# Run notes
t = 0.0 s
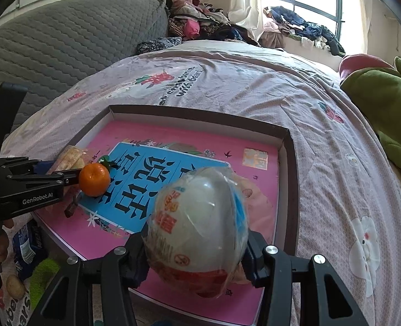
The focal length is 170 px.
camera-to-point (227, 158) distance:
8.0 inches.
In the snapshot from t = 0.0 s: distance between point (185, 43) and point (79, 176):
54.3 inches.
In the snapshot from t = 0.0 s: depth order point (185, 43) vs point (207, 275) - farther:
Point (185, 43).
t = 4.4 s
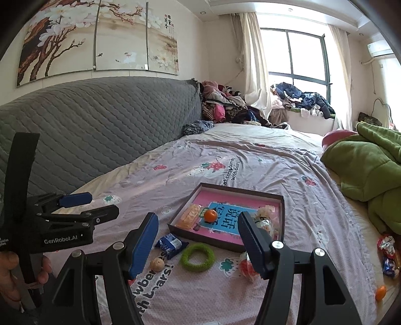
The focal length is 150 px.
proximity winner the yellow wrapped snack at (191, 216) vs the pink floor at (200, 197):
The yellow wrapped snack.
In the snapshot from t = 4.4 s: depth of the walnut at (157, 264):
11.4 inches.
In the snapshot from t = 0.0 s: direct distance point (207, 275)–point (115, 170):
6.9 inches.
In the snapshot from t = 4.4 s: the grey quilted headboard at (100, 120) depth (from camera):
27.8 inches.
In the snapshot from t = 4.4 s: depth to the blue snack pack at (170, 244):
13.4 inches.
